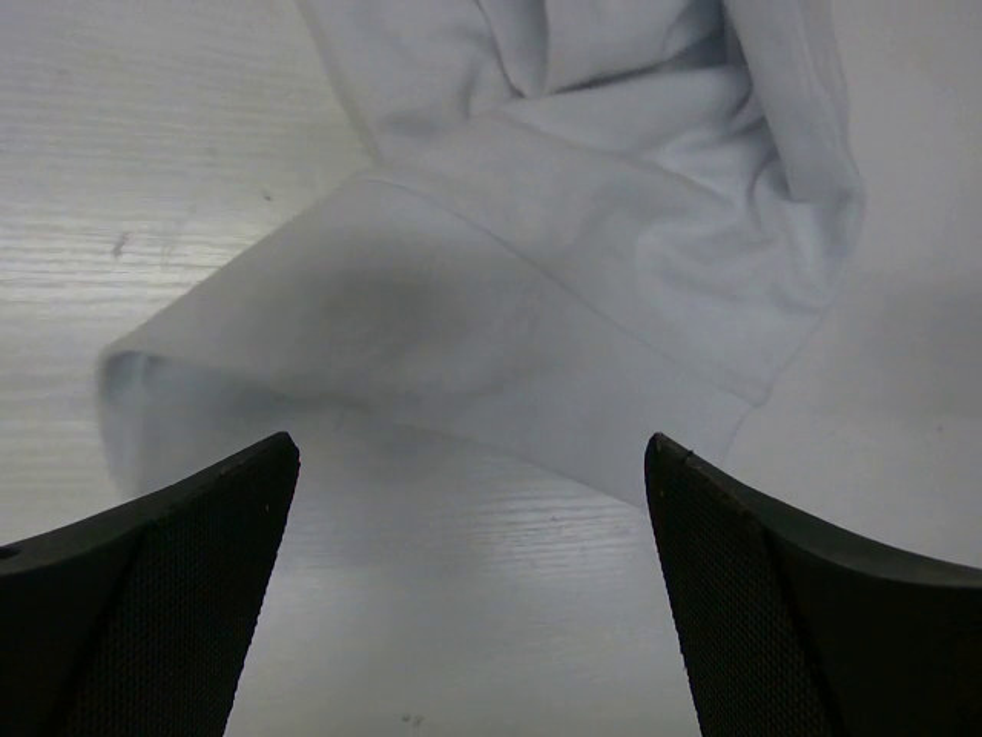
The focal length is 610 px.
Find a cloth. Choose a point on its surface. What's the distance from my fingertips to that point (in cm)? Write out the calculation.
Where the fingertips would meet: pixel (466, 441), depth ≈ 14.9 cm
Cloth: pixel (594, 238), depth ≈ 24.4 cm
Ahead = object depth - fingertip depth = 24.4 - 14.9 = 9.5 cm
Right of the fingertips ≈ 4.8 cm
Down from the fingertips ≈ -7.1 cm
Total distance = sqrt(ahead^2 + right^2 + down^2) = sqrt(9.5^2 + 4.8^2 + (-7.1)^2) = 12.8 cm
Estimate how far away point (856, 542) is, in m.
0.08
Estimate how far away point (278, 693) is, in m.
0.23
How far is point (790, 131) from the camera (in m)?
0.23
